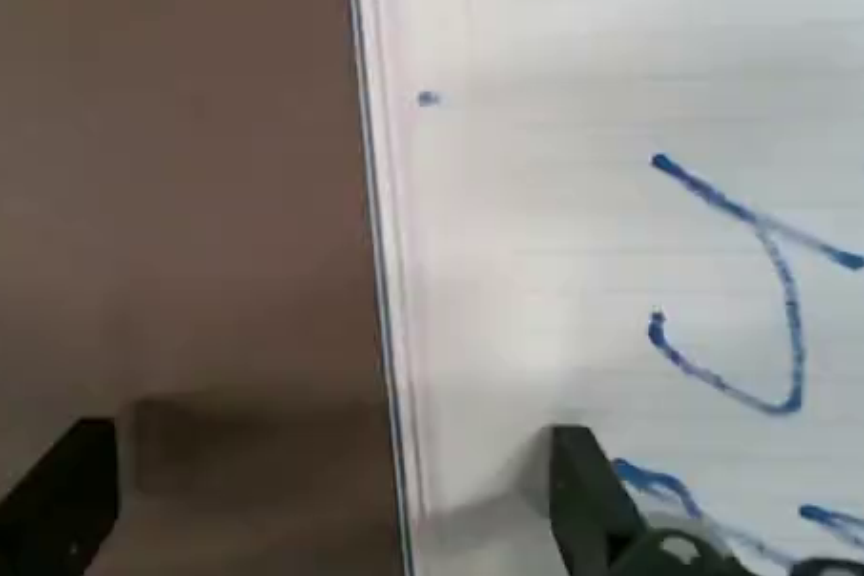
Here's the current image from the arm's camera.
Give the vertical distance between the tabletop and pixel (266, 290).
0 millimetres.

